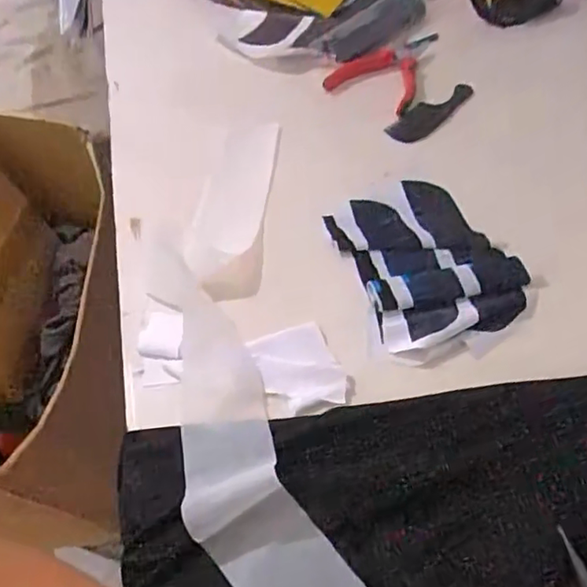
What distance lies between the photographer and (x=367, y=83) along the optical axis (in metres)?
0.751

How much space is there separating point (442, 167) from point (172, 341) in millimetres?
404

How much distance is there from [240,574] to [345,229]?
0.322m

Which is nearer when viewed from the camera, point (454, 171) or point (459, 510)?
point (459, 510)

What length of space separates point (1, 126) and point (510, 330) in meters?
0.809

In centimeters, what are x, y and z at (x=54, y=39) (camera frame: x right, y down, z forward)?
(-51.4, -54.7, 126.6)

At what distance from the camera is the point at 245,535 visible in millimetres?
388

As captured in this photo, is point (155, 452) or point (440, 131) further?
point (440, 131)

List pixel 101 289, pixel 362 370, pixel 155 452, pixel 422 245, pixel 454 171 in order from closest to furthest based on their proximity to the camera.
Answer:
pixel 155 452 < pixel 362 370 < pixel 422 245 < pixel 454 171 < pixel 101 289

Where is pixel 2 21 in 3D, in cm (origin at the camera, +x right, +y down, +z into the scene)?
(-73.0, -68.3, 147.5)

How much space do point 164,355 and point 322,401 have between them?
13.5cm

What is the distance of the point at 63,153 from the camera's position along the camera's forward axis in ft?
3.026

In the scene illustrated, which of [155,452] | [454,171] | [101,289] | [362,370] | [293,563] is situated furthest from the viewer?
[101,289]

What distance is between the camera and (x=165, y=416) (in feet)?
1.480

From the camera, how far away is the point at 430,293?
0.537 m

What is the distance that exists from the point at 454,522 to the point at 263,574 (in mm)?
136

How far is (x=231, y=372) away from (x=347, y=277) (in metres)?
0.149

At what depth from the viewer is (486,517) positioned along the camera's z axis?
0.409 metres

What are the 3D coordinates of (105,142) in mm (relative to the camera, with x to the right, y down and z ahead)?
(-392, -316, 1228)

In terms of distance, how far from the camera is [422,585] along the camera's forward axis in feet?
1.278

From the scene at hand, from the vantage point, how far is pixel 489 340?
1.655 feet

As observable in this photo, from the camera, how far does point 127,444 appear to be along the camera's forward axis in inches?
17.30

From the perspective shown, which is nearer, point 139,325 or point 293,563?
point 293,563
